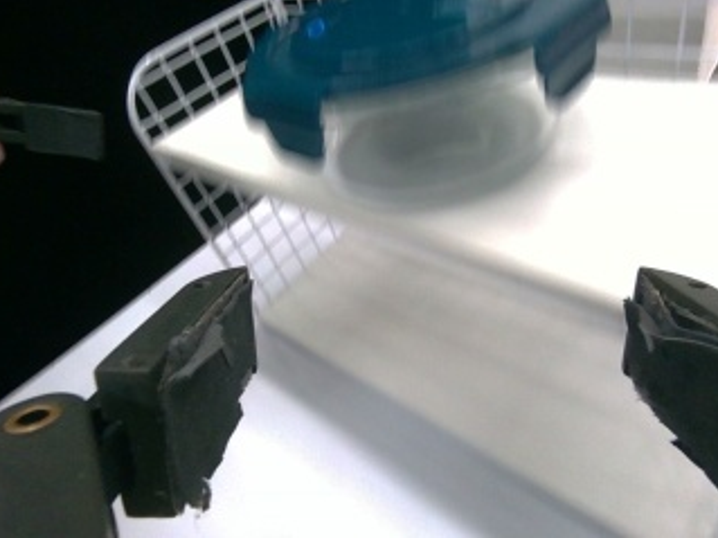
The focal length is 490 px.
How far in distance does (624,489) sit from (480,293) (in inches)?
7.34

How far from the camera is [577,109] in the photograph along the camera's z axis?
249 mm

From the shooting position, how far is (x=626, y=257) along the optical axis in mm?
175

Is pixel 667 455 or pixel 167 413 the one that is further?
pixel 667 455

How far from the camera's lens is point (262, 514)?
1.173 feet

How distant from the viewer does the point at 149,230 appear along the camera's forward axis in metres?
0.824

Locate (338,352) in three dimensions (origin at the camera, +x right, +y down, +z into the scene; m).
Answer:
(-0.016, 0.072, 0.427)

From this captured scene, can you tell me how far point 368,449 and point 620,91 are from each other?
29.1cm

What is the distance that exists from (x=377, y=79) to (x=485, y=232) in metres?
0.079

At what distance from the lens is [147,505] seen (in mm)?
75

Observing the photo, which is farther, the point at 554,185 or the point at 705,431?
the point at 554,185

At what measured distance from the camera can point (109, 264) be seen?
0.802 metres

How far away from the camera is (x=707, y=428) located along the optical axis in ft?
0.238

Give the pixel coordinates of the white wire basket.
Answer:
(181,104)

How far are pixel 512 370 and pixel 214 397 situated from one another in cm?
31.3

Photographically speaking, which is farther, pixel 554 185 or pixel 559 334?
pixel 559 334

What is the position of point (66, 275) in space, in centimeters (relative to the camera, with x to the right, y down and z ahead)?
(-43.9, 1.0, 77.2)

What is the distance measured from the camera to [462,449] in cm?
34.5
